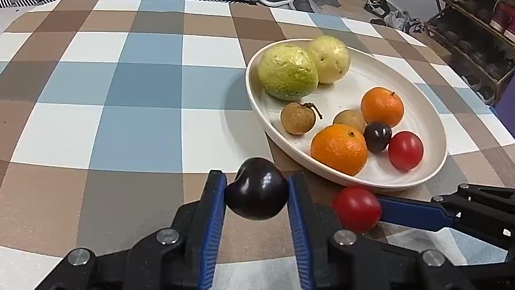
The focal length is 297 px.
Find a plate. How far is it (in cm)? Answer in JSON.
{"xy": [430, 112], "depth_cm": 28.5}
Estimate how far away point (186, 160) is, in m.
0.22
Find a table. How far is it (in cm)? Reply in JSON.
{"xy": [82, 110], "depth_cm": 22.8}
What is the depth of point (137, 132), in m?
0.23
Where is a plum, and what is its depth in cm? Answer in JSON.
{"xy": [257, 194], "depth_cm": 11.3}
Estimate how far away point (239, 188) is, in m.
0.11
